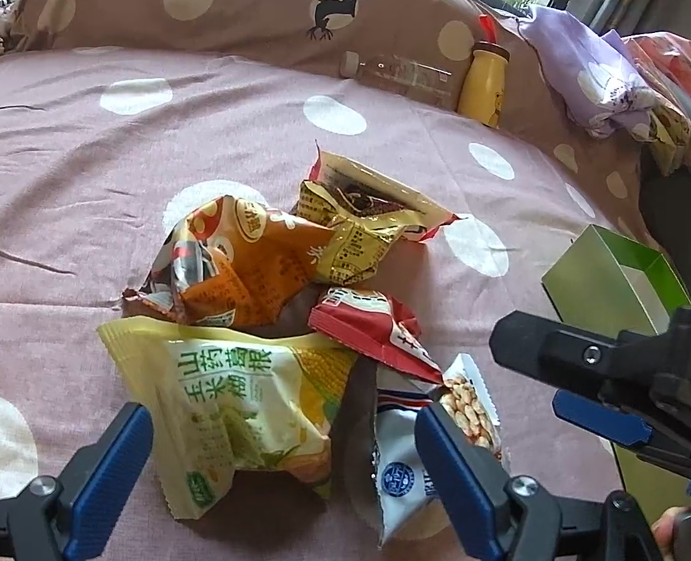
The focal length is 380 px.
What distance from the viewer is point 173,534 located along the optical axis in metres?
0.111

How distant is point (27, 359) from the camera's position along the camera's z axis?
12.8 centimetres

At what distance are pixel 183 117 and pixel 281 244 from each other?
198 mm

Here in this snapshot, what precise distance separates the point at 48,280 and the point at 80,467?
0.450ft

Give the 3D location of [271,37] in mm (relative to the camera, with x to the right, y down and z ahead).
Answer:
(-88, -341, 446)

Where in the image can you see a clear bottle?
(399, 74)

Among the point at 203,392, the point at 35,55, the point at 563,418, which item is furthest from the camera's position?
the point at 35,55

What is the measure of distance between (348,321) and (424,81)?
48.3 centimetres

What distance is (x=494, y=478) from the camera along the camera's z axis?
77 mm

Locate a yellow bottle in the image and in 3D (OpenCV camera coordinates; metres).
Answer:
[484,81], at (0.226, -0.311, 0.513)

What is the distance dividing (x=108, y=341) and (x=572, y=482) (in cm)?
26.4

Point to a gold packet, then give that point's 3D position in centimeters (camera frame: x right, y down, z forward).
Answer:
(350, 230), at (0.3, -2.5, 18.9)

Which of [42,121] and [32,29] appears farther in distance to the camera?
[32,29]

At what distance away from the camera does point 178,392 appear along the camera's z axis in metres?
0.115

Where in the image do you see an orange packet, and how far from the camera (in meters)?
[238, 267], 0.161 meters

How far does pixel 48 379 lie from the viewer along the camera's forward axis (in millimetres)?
128

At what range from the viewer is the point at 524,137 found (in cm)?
58.8

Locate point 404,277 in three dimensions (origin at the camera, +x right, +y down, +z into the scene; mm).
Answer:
(39, -2, 247)

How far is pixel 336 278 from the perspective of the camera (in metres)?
0.188

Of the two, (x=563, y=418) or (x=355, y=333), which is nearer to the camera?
(x=355, y=333)

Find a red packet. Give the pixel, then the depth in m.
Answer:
(375,329), 0.150 m

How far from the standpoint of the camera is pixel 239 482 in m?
0.135

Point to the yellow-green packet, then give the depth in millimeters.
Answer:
(244,417), 115 millimeters
